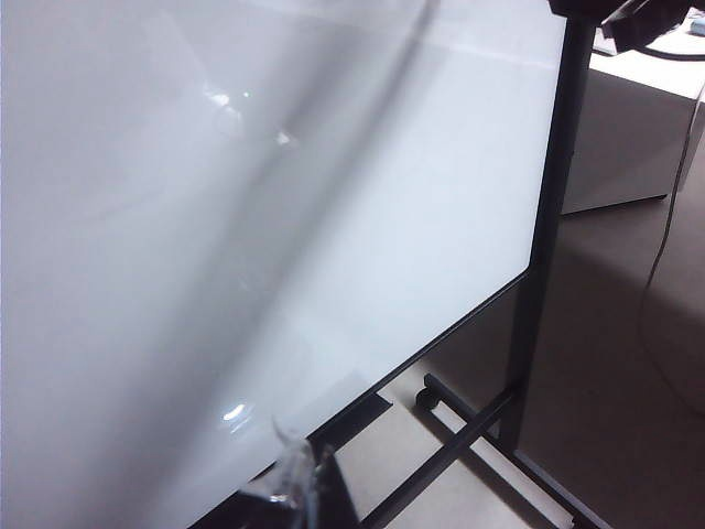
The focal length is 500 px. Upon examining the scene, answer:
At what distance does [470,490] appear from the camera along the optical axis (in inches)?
47.63

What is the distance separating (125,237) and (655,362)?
4.862 ft

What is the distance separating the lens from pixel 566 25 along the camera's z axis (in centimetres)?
53.5

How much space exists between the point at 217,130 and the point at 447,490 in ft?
3.690

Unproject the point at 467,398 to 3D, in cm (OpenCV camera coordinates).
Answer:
(29.6, 37.1, 140.0)

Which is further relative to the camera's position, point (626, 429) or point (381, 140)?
point (626, 429)

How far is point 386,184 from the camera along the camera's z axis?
1.558 ft

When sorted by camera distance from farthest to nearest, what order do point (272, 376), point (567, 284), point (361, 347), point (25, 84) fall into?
1. point (567, 284)
2. point (361, 347)
3. point (272, 376)
4. point (25, 84)

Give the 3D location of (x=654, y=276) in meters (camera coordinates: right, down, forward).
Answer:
(0.960, 0.034, 1.648)

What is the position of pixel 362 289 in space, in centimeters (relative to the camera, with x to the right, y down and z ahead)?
(0.1, 2.5, 52.9)

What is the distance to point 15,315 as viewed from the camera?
1.047 feet

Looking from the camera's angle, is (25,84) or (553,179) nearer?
(25,84)

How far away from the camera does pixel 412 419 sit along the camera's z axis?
1376 mm

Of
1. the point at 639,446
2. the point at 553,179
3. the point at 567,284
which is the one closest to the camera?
the point at 553,179

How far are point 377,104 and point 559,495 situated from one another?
1000 millimetres

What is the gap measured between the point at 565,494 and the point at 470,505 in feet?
0.731

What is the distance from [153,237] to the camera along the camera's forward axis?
0.353 metres

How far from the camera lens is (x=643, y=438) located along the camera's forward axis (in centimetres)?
125.3

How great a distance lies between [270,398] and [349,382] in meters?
0.115

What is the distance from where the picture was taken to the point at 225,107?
1.117 ft

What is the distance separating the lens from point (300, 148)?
1.293 feet

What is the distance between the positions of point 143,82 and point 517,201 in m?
0.479
